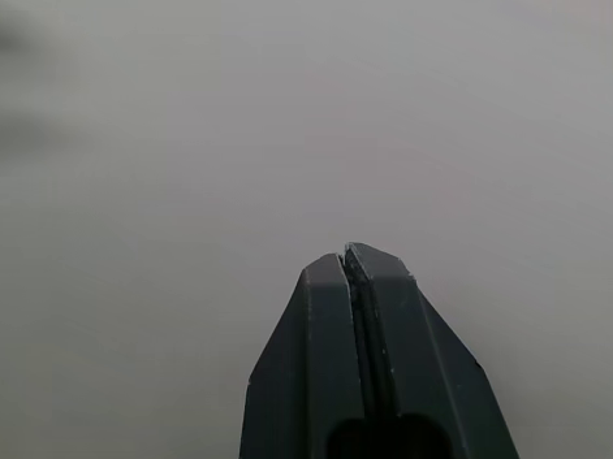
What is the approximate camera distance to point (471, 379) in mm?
63

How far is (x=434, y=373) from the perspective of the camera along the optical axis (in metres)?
0.06

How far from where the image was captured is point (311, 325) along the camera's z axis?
0.222 feet

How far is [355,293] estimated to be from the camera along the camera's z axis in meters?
0.08

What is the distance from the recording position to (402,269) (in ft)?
0.26

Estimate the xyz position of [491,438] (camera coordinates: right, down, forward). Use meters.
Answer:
(0.021, 0.024, 0.058)

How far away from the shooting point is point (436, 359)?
0.208 feet

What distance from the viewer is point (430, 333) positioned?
66 mm

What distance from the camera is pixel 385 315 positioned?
68mm

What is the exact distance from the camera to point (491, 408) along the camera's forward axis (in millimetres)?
61
